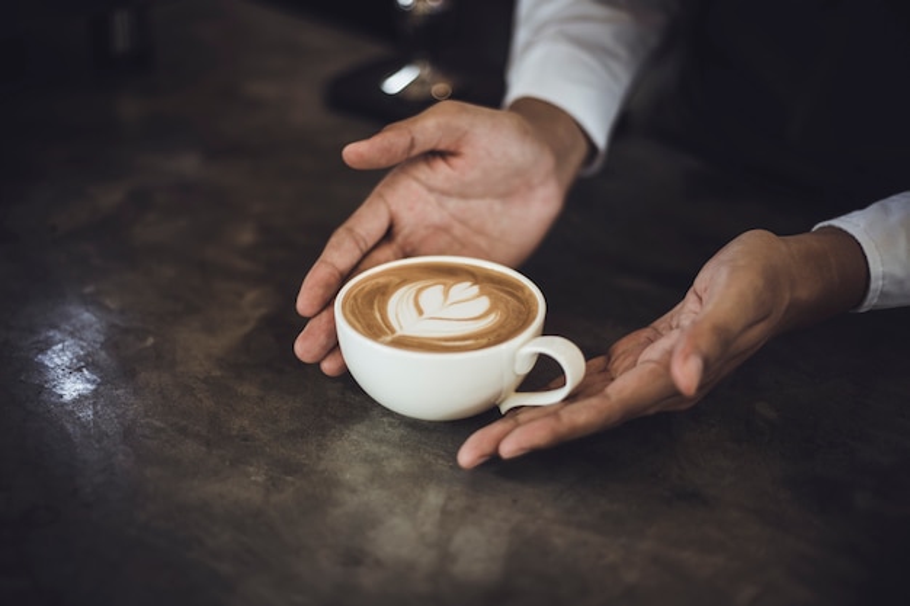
The estimated depth of the white coffee cup at (448,337) from the camera is 65 centimeters.
The estimated depth of the brown coffee at (439,307) from the camera is 68 centimeters.
The estimated depth of the spot at pixel (106,427) from the camera is 67 centimeters.
The estimated depth of the spot at pixel (93,490) from the camera is 63 centimeters.
The estimated depth of the spot at pixel (906,481) from the camera is 67 centimeters.
The estimated depth of the spot at pixel (42,192) from the camera is 89 centimeters.
The brown coffee at (439,307) and the white coffee cup at (448,337) sit about 3 centimeters from each other.
Going straight from the spot at pixel (106,427) to the spot at pixel (93,490) covers 5 centimeters.
